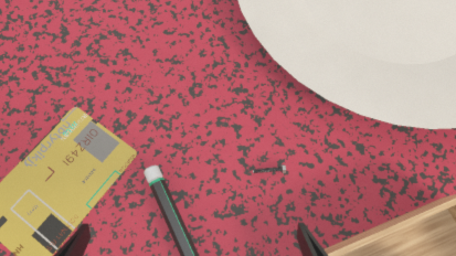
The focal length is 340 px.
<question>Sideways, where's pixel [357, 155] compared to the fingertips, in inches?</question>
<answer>Approximately 4.0 inches to the right.</answer>
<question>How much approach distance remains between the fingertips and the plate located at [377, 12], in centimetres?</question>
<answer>Around 13.6 centimetres to go.</answer>
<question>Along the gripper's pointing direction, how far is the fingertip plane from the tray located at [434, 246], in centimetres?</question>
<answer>2.8 centimetres or so.</answer>
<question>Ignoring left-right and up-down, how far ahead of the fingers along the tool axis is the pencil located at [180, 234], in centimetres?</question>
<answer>2.6 centimetres from the fingertips.</answer>
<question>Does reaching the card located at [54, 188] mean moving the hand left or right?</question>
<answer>Should be left.</answer>
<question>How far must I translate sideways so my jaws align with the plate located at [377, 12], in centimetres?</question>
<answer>Roughly 13.0 centimetres to the right for the plate located at [377, 12].</answer>
